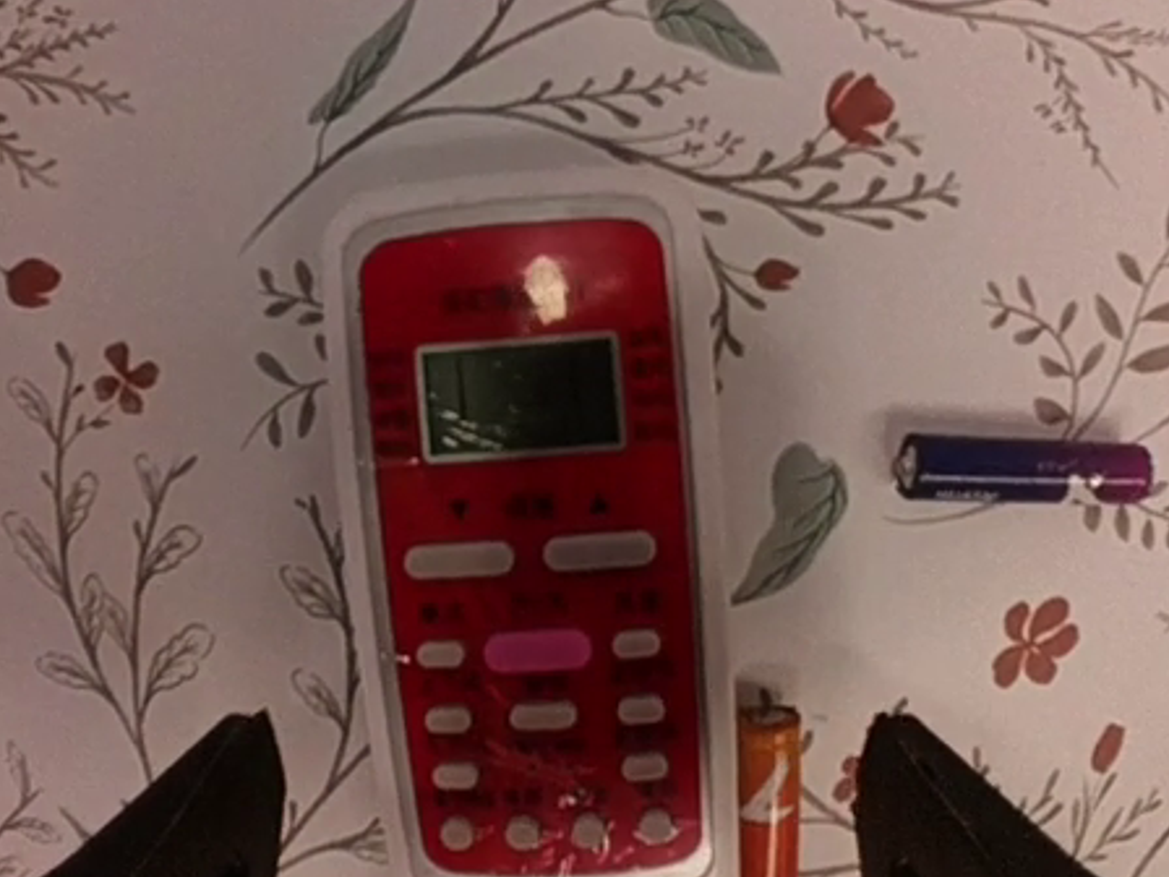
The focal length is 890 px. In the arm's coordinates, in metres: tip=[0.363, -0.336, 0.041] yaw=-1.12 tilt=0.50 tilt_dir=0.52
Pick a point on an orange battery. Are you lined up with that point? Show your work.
Orange battery: pixel (768, 729)
Going straight down, the gripper lands at: (574, 707)
Error right in the image ≈ 0.029 m
Error up in the image ≈ -0.009 m
Image right, in the arm's axes = (cos(yaw), sin(yaw)) = (cos(-1.12), sin(-1.12)) = (0.436, -0.900)
Image up, in the arm's axes = (-sin(yaw), cos(yaw)) = (0.900, 0.436)
Move = error right × image right + error up × image up = 0.029 × (0.436, -0.900) + (-0.009) × (0.900, 0.436) = (0.005, -0.030) m
Goal = tip + move = (0.363, -0.336) + (0.005, -0.030) = (0.368, -0.366) m
Length of the move = √(0.005² + (-0.030)²) = 0.030 m
Lined up (within 0.02 m)? 0.030 ≥ 0.02, so no
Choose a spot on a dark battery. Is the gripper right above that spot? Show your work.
Dark battery: pixel (935, 468)
Going straight down, the gripper lands at: (574, 707)
Error right in the image ≈ 0.053 m
Error up in the image ≈ 0.032 m
Image right, in the arm's axes = (cos(yaw), sin(yaw)) = (cos(-1.12), sin(-1.12)) = (0.436, -0.900)
Image up, in the arm's axes = (-sin(yaw), cos(yaw)) = (0.900, 0.436)
Move = error right × image right + error up × image up = 0.053 × (0.436, -0.900) + 0.032 × (0.900, 0.436) = (0.052, -0.034) m
Goal = tip + move = (0.363, -0.336) + (0.052, -0.034) = (0.415, -0.370) m
Length of the move = √(0.052² + (-0.034)²) = 0.062 m
Lined up (within 0.02 m)? 0.062 ≥ 0.02, so no
